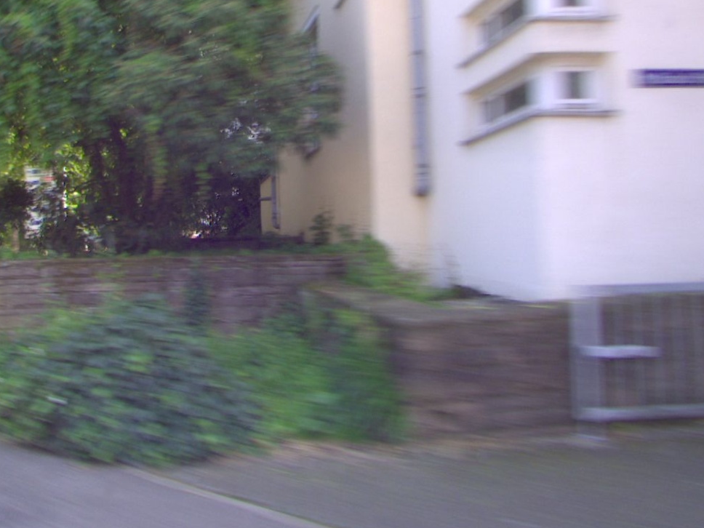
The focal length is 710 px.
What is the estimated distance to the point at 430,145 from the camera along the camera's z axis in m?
8.41

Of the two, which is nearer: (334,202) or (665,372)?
(665,372)

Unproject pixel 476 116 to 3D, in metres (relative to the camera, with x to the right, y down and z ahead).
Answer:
(1.23, -1.44, 7.55)

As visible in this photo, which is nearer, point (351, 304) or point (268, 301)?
point (351, 304)

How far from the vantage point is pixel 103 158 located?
9.37m

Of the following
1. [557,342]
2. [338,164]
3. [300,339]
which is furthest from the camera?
[338,164]

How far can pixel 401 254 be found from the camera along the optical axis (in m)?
8.49

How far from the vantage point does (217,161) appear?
282 inches

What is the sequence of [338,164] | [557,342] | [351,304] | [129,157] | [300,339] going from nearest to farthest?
[557,342]
[351,304]
[300,339]
[129,157]
[338,164]

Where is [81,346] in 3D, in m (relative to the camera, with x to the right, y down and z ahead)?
(-1.79, 0.54, 4.55)

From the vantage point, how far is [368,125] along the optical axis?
8549mm

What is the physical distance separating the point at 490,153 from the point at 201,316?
339 cm

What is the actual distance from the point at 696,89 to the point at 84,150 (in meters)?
6.76

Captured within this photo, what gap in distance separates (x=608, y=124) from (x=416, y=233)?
107 inches

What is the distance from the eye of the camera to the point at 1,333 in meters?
7.07

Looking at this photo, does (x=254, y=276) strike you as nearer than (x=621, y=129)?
No

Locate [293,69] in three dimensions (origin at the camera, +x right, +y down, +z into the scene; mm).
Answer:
(-612, -1945, 7373)

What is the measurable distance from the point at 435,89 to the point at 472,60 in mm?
776

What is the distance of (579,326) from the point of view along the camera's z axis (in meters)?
5.11

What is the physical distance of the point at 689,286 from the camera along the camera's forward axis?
20.8 feet

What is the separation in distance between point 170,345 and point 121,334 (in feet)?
1.09

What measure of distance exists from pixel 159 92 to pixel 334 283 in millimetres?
2686

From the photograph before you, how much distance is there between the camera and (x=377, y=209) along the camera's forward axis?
8.41 meters
